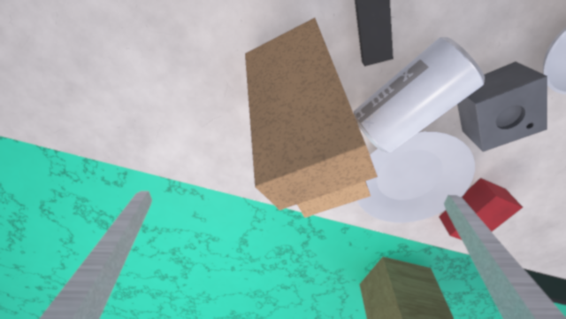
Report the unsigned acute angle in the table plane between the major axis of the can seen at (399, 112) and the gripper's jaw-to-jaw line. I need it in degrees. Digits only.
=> 48
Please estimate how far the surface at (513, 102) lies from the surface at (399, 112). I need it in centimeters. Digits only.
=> 12.4
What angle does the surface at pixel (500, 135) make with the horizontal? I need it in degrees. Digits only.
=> 0
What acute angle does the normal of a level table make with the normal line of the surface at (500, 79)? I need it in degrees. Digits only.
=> 90
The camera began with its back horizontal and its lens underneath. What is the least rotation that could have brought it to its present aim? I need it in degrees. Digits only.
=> 35
